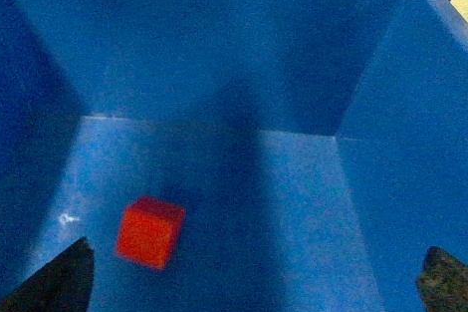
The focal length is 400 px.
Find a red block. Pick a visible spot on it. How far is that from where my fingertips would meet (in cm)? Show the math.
Where the fingertips would meet: pixel (256, 255), depth ≈ 10.1 cm
Red block: pixel (151, 221), depth ≈ 26.8 cm
Forward = object depth - fingertip depth = 26.8 - 10.1 = 16.7 cm
Right of the fingertips ≈ -5.5 cm
Down from the fingertips ≈ 1.5 cm
Straight-line distance = sqrt(forward^2 + right^2 + down^2) = sqrt(16.7^2 + (-5.5)^2 + 1.5^2) = 17.6 cm
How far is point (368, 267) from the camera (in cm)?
32.5
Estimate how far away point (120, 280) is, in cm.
29.1
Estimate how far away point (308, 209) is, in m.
0.357
